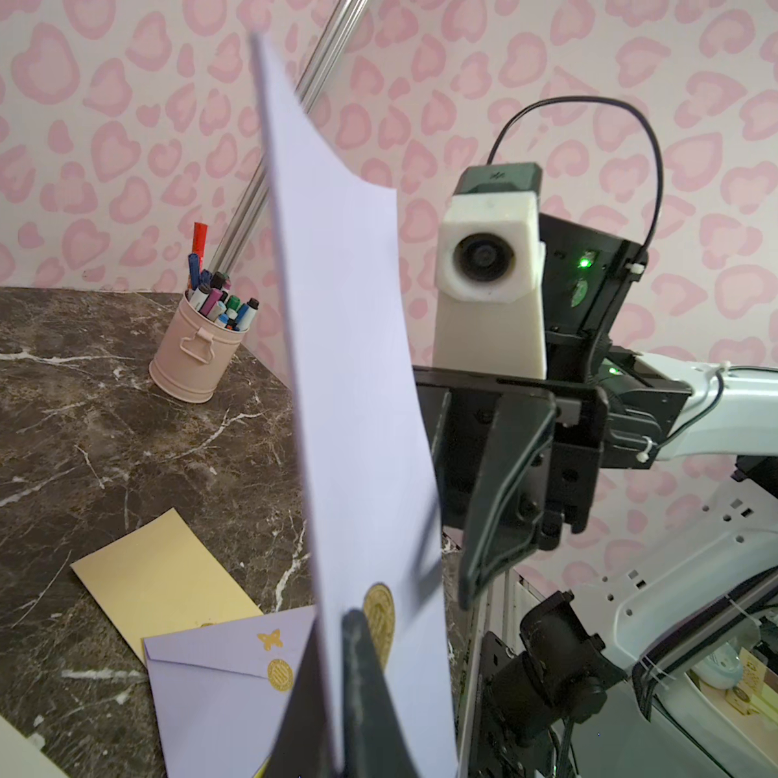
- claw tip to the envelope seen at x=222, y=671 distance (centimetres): 30.8
